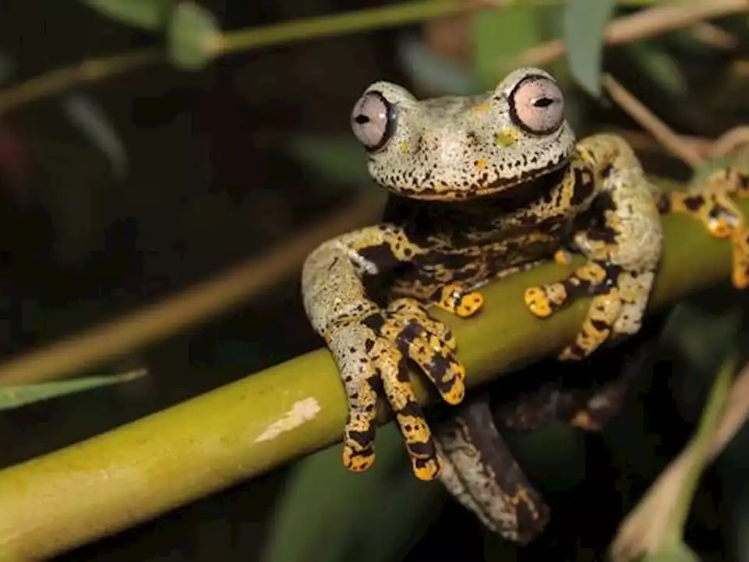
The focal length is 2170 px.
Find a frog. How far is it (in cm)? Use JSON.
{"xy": [469, 242], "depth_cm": 20.9}
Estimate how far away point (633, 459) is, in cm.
25.7
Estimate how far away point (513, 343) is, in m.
0.189
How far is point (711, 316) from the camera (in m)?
0.271
